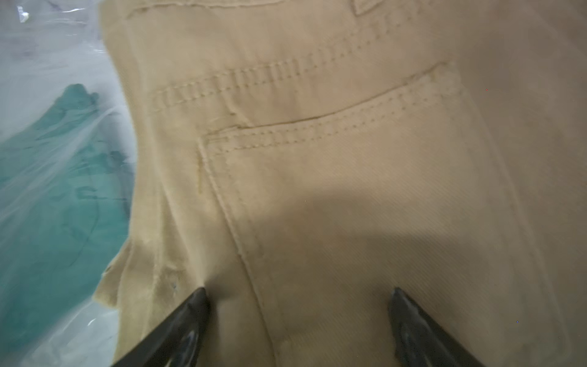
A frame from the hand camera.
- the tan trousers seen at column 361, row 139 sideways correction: 3 cm right
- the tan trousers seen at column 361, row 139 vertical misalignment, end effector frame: 6 cm up
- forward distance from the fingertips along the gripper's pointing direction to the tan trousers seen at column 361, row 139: 3 cm
